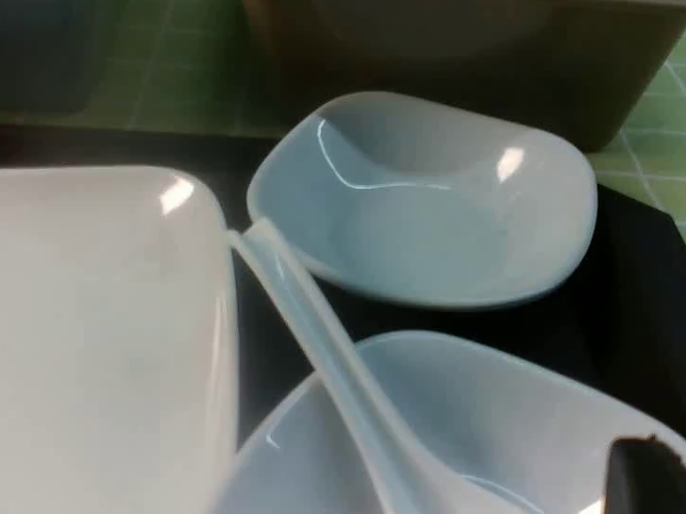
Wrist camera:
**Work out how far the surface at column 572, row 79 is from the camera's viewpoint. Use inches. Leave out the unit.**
14.8

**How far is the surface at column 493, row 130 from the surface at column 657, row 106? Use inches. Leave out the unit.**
5.7

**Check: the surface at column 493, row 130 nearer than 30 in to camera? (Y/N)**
Y.

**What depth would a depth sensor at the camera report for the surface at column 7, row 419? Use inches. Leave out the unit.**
10.3

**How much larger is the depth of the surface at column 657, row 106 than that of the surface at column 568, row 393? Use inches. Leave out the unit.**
8.3

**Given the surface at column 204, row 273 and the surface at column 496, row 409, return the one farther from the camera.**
surface at column 204, row 273

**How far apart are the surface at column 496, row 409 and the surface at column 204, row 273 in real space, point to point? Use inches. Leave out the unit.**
4.6

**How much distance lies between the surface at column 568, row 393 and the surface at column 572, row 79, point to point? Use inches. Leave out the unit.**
7.0

